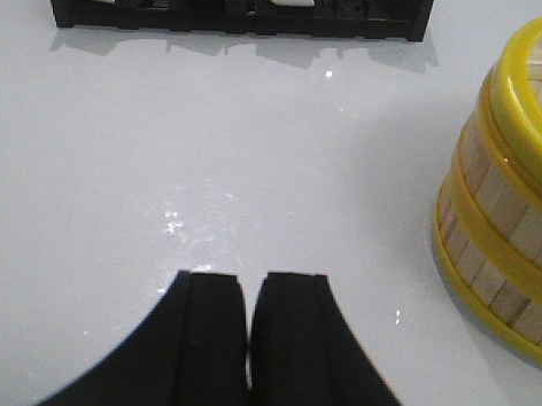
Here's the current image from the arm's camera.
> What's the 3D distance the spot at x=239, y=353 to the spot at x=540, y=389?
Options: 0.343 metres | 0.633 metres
0.343 metres
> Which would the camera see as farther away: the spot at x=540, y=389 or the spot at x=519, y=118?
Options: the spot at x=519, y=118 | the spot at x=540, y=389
the spot at x=540, y=389
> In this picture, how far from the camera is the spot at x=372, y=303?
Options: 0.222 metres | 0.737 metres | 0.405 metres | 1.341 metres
0.405 metres
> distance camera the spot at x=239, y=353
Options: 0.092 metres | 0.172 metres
0.092 metres
